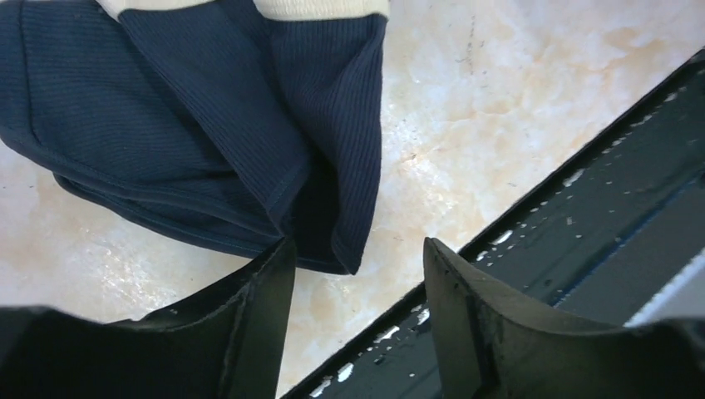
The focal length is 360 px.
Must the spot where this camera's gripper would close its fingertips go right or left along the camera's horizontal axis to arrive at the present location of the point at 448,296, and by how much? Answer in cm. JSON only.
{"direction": "right", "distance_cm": 2.6}

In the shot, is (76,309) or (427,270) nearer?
(427,270)

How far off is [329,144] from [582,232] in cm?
19.4

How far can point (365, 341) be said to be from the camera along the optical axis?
0.689 ft

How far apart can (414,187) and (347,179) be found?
8.2 centimetres

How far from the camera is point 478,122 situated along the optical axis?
21.2 cm

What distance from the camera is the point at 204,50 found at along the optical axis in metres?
0.151

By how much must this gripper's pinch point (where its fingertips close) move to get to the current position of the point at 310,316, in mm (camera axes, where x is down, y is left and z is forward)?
(46, 27, 50)

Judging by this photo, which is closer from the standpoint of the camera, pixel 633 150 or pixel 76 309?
pixel 76 309

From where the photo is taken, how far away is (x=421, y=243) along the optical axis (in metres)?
0.212

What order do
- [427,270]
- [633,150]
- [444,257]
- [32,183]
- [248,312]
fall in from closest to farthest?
[248,312]
[444,257]
[427,270]
[32,183]
[633,150]

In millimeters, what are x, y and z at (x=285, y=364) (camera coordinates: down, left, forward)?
(92, 41, 199)

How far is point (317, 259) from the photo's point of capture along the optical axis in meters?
0.161

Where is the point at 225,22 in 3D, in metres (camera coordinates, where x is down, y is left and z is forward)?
(-0.079, 0.059, 0.159)

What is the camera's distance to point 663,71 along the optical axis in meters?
0.243

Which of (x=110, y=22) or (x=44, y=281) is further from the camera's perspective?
(x=44, y=281)

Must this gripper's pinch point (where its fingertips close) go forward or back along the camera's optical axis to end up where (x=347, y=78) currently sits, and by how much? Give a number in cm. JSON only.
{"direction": "back", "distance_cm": 1.8}

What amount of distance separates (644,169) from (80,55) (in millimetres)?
329

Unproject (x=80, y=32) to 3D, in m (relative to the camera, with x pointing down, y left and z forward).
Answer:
(-0.066, 0.109, 0.140)

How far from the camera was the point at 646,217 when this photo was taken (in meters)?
0.250

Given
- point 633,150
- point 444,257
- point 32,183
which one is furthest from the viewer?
point 633,150

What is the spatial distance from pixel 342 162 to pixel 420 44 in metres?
0.104

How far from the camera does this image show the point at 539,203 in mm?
230

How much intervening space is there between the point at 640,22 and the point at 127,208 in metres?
0.322

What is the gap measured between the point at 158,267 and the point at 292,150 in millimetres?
95

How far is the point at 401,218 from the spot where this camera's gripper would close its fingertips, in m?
0.063

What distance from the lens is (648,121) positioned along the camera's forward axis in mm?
243
